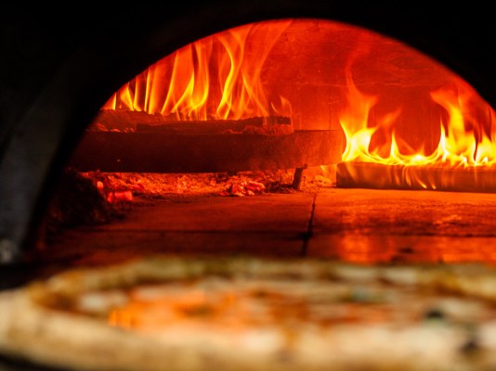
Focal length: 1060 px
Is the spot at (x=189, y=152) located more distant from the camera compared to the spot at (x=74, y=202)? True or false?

True

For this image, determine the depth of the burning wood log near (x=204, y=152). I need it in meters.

1.50 m

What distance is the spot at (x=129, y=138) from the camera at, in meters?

1.49 m

